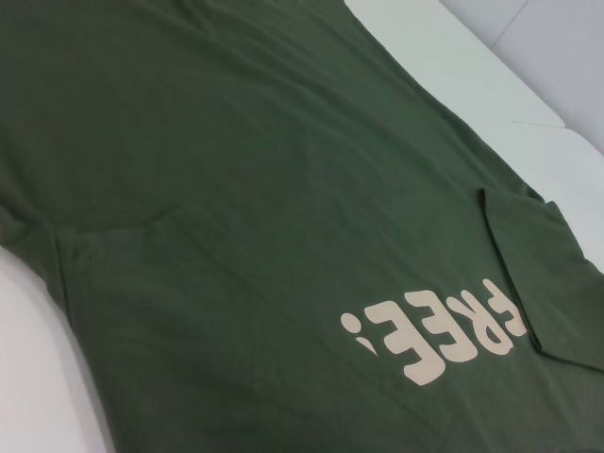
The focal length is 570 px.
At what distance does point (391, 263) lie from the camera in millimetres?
385

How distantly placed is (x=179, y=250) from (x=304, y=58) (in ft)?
1.031

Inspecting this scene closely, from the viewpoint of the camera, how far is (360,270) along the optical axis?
1.191 ft

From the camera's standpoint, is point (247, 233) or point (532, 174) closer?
point (247, 233)

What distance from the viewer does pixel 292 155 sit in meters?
0.421

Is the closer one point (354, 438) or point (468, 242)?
point (354, 438)

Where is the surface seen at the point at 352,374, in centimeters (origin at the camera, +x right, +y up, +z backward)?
(2.9, -7.4, -29.7)

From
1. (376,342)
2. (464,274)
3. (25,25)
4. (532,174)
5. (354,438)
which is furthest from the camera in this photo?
(532,174)

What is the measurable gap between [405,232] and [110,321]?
238 mm

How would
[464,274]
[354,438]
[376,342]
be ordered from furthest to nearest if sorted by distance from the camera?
[464,274]
[376,342]
[354,438]

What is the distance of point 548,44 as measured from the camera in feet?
3.008

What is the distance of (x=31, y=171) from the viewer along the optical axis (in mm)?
288

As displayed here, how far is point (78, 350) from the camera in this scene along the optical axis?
23.7cm

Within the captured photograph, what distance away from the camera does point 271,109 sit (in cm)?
45.4

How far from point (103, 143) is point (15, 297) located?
0.119m

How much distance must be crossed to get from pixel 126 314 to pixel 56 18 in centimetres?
24.8

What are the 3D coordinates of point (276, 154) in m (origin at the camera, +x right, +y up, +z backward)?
(-0.014, 0.054, -0.412)

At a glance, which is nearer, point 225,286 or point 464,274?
point 225,286

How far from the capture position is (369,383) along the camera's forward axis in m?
0.299

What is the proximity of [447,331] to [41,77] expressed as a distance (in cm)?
29.2

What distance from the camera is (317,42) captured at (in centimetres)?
60.0

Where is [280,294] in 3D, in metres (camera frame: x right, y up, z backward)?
(-0.008, -0.035, -0.313)
